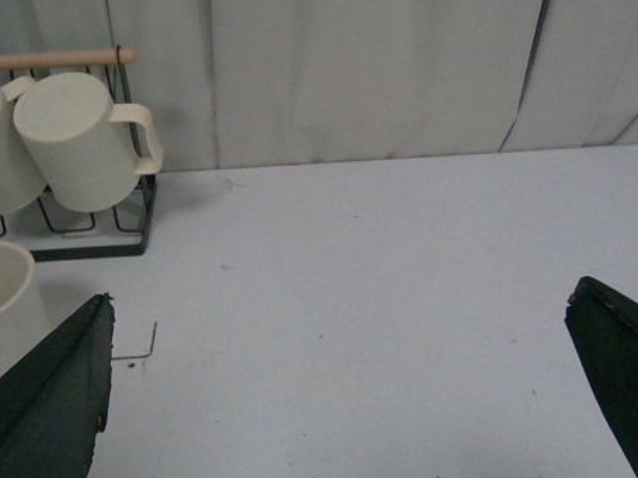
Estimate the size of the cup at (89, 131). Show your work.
True size ≈ 11.7 cm
Edges: (56, 74), (126, 195)
Size in pixels = √((126 - 56)² + (195 - 74)²) = 140 px
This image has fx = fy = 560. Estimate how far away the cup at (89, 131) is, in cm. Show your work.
Depth = focal length × true size / size in pixels = 560 × 11.7 / 140 = 46.8 cm
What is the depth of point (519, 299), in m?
0.467
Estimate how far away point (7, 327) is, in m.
0.348
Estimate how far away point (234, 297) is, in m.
0.474
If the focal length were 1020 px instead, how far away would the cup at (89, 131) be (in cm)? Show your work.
Depth = focal length × true size / size in pixels = 1020 × 11.7 / 140 = 85.2 cm
